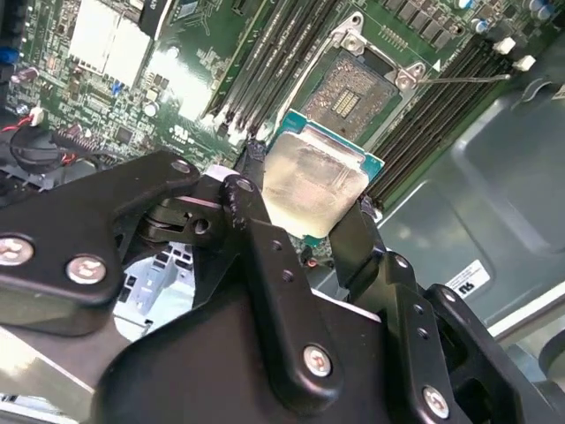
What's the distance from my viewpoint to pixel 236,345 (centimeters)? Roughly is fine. Around 6 cm
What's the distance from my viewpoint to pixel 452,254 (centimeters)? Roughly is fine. Around 23 cm
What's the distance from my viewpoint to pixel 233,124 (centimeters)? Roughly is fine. Around 26 cm
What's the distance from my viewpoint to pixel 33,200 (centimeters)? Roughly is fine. Around 7 cm
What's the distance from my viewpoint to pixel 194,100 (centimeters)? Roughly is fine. Around 26 cm
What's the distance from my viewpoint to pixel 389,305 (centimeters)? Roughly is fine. Around 9 cm
